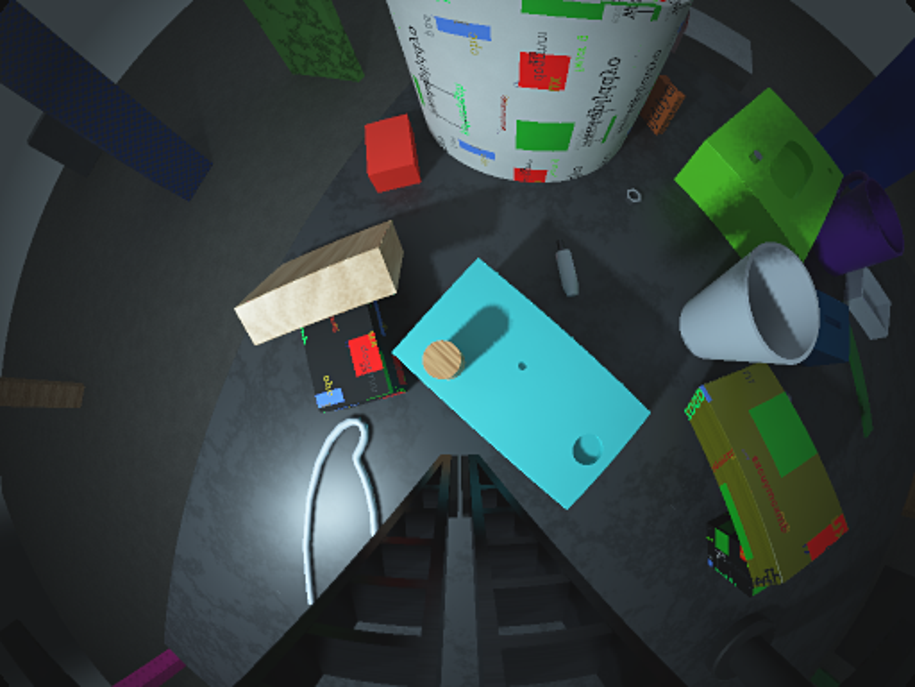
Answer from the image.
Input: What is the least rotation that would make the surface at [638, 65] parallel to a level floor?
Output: 89°.
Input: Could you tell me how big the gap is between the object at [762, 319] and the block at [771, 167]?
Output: 2.0 inches.
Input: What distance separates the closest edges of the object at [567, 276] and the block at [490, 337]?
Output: 1.4 inches.
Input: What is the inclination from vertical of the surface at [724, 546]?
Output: 0°.
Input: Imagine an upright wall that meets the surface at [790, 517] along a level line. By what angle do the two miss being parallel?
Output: 57°.
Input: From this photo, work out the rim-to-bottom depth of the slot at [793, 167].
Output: 0.5 inches.
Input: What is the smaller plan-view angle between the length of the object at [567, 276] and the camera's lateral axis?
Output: 81°.
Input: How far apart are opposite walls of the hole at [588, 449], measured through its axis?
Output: 0.7 inches.
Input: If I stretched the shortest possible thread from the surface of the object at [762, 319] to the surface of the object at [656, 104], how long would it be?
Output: 6.4 inches.
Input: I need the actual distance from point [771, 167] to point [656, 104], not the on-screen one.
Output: 5.0 inches.
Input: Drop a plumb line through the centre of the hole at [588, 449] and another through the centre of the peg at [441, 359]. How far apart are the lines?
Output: 3.8 inches.
